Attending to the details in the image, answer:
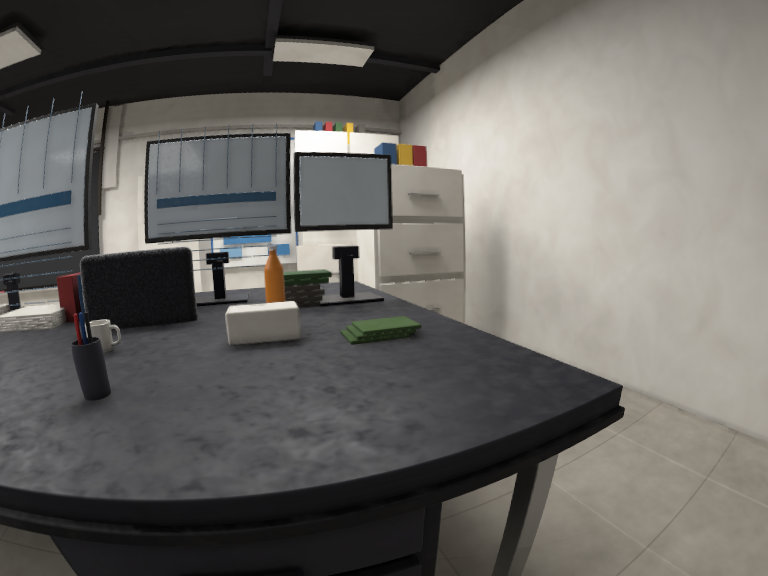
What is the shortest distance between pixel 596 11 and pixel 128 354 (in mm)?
3414

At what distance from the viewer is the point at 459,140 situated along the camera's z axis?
12.427 ft

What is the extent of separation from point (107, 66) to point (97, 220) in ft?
7.37

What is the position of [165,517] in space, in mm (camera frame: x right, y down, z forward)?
(-271, 284, 303)

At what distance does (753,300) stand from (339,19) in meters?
4.21

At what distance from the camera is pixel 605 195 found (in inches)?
81.79

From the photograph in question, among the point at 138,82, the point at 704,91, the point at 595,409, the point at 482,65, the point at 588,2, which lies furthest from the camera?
the point at 138,82

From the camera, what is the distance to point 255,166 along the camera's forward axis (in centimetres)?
163.9

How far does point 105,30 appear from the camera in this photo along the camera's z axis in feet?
6.67

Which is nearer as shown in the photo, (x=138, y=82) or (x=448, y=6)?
(x=448, y=6)

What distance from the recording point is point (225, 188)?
1.60m

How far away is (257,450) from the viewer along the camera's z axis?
439 millimetres

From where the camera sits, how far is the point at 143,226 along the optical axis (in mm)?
4083

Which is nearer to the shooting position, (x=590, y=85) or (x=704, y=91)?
(x=704, y=91)

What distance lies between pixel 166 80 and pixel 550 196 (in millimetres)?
4974

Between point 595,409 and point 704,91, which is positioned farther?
point 704,91

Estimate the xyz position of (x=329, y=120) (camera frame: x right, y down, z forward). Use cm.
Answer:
(-84.9, -261.0, 493.4)

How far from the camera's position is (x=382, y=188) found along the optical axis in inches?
63.47

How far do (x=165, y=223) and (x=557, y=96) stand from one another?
295.2 cm

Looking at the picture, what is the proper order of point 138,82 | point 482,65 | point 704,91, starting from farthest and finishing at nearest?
point 138,82 → point 482,65 → point 704,91

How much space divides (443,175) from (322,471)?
275.4 centimetres

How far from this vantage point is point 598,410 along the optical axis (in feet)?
1.79

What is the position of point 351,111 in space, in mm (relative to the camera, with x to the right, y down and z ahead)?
(-518, -2814, 5029)
